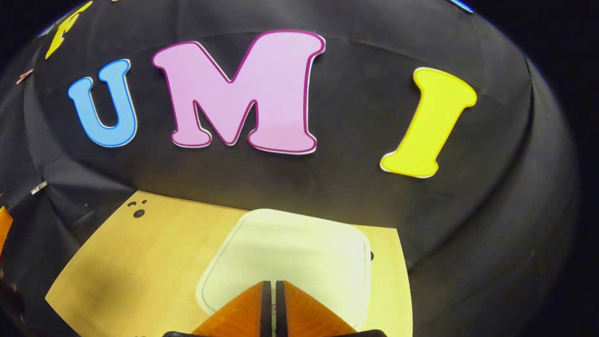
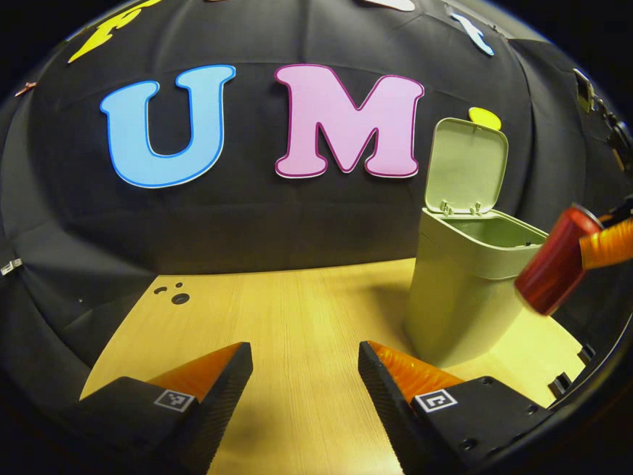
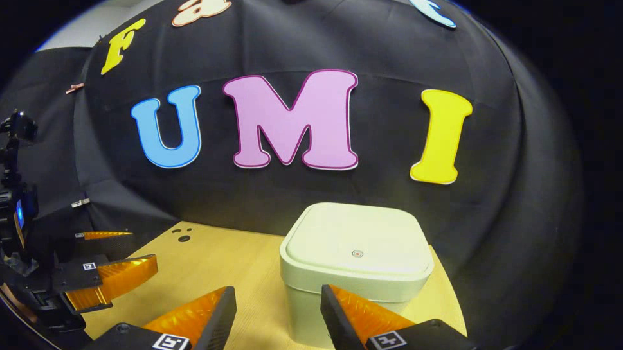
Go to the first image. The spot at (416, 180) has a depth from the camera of 45.5 cm.
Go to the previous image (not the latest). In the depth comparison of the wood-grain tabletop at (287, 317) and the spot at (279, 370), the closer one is the spot at (279, 370).
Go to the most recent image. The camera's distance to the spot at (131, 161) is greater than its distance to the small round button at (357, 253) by 38.4 cm.
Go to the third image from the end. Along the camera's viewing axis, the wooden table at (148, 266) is 40.8 cm out.
